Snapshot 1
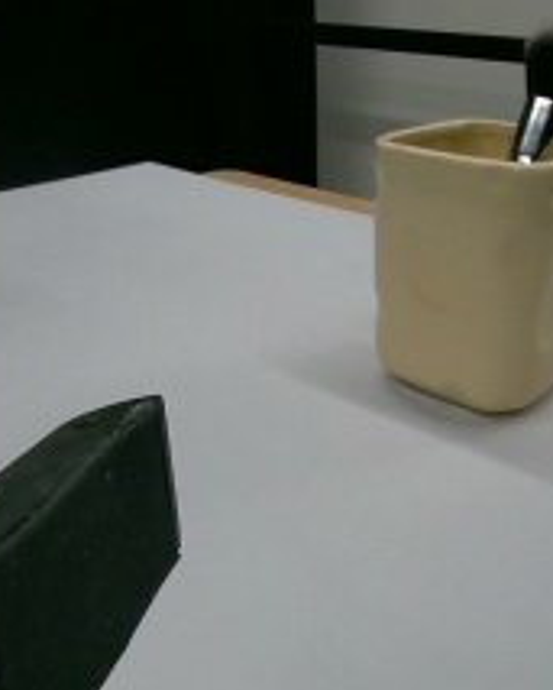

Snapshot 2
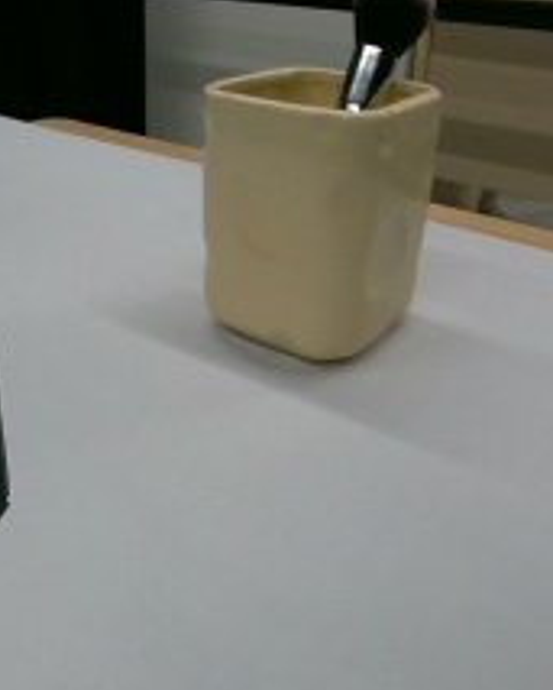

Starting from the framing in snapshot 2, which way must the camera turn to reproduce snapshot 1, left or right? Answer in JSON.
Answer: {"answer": "left"}
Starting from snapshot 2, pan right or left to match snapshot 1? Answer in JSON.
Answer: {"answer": "left"}
